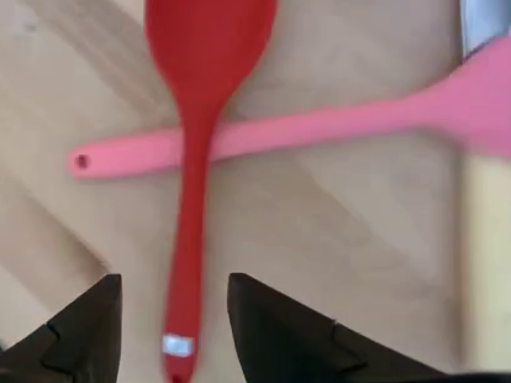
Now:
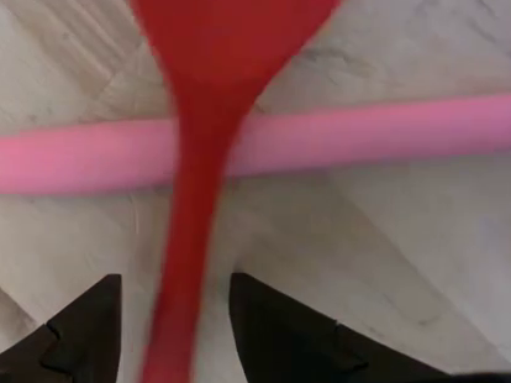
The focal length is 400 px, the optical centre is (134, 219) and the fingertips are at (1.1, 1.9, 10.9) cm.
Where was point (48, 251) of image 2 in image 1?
[119, 214]
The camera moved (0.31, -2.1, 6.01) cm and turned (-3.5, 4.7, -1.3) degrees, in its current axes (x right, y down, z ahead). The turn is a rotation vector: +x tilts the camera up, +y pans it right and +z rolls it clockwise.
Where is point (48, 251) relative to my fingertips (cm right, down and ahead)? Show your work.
In image 1: (119, 214)
Lens distortion: small
Corrected for the turn = (119, 214) rotated by (3.5, -4.7, 1.3) degrees = (86, 189)
Disparity in y = 189 − 251 = -62 px
Pixels from centre = 189 − 219 = -30 px
Depth = (focal length × move down − pixels from centre × move ahead) / disparity = (400 × (-2.1) − (-30) × 6.01) / (-62) = (-840 − (-180.3)) / (-62) = -659.7 / (-62) = 10.6 cm
Right of the camera = (x − centre x) × depth / focal length = (48 − 134) × 10.6 / 400 = -2.3 cm
Down from the camera = (y − centre y) × depth / focal length = (251 − 219) × 10.6 / 400 = 0.8 cm
From the fingertips = (right, down, depth) − fingertips = (-2.3, 0.8, 10.6) − (1.1, 1.9, 10.9) = (-3.4, -1.1, -0.3) cm
Between the fingers? maybe
